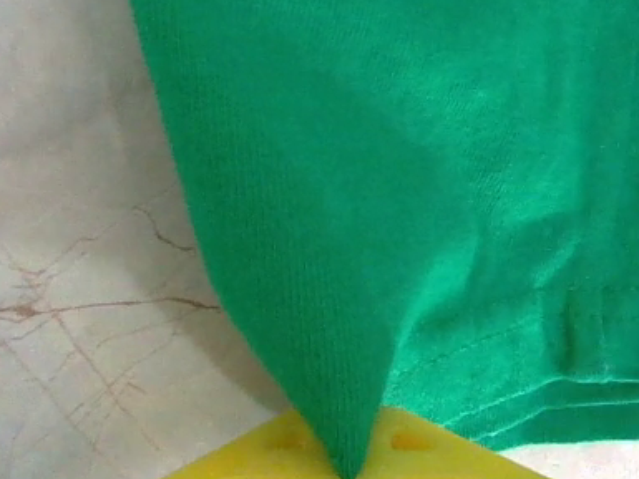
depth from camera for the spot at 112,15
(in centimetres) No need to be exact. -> Its depth is about 8 cm.
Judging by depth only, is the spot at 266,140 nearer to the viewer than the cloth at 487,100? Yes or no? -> yes
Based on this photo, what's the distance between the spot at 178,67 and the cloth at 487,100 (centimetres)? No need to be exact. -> Approximately 5 cm.
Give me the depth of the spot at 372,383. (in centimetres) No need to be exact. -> 8 cm, roughly.
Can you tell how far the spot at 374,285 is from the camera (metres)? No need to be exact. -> Around 0.09 m.
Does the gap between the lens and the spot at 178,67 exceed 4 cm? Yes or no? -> yes
